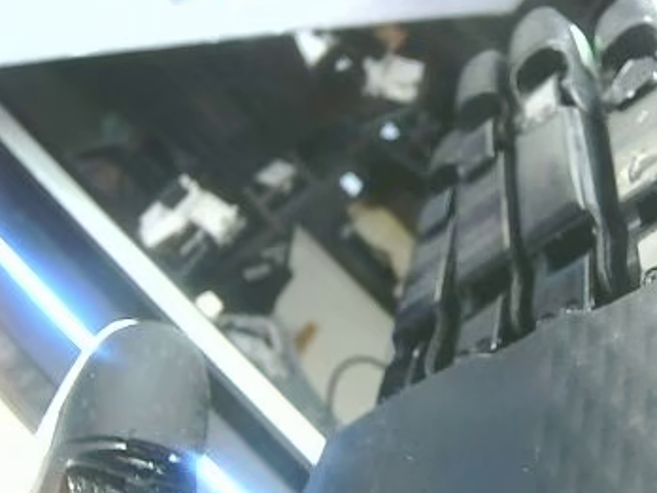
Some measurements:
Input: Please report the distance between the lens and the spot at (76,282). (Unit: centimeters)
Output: Approx. 56.4 cm.
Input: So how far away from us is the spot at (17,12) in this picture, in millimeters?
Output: Approx. 313 mm.
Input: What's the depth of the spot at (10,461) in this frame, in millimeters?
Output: Approx. 477 mm.
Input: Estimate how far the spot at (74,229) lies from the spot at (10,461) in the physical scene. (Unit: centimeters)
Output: Approx. 20.4 cm.
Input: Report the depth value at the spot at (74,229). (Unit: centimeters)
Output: Approx. 60.3 cm.
